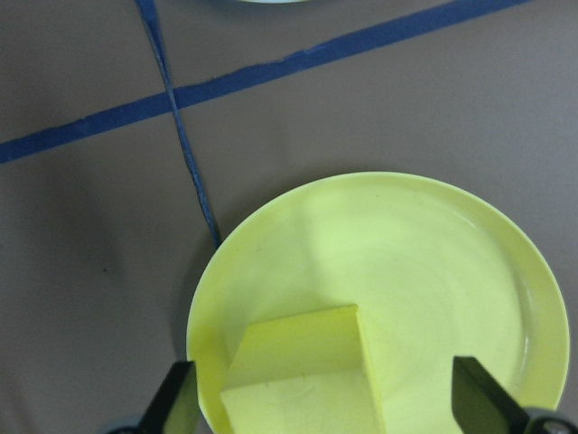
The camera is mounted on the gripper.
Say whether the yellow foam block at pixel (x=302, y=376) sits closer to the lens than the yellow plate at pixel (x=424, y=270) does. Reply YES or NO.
YES

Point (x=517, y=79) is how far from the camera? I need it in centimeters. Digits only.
20.1

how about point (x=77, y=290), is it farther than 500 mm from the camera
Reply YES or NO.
NO

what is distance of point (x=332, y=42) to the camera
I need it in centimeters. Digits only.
20.5

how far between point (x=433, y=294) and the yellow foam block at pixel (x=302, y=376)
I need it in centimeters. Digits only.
9.0

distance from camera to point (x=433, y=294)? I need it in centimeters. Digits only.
21.8

